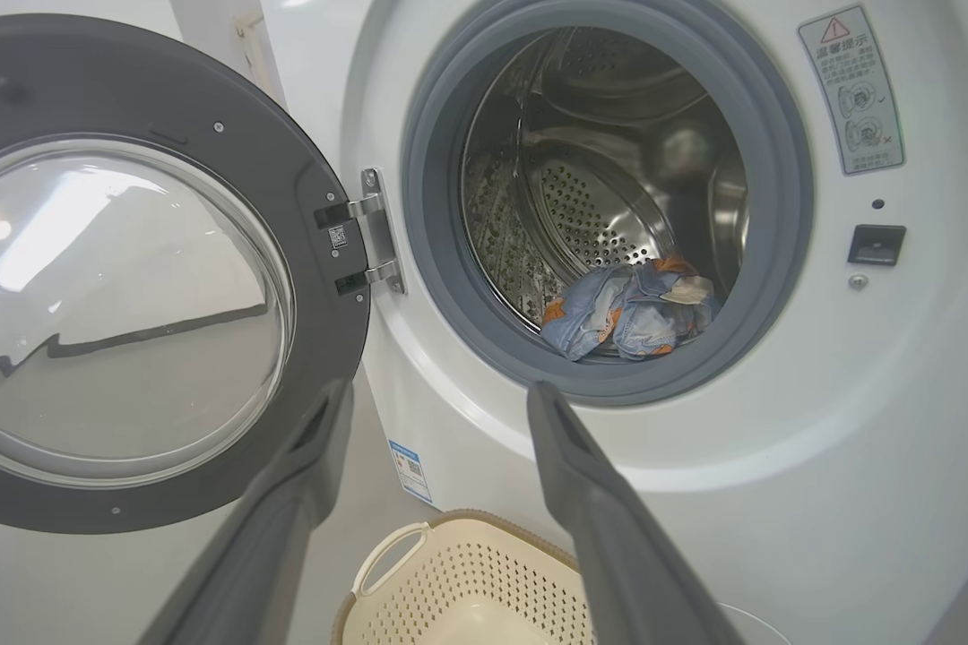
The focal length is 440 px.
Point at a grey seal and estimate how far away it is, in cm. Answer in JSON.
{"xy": [782, 224], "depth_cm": 25.1}
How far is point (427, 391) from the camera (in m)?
0.549
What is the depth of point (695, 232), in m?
0.592
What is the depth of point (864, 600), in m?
0.302
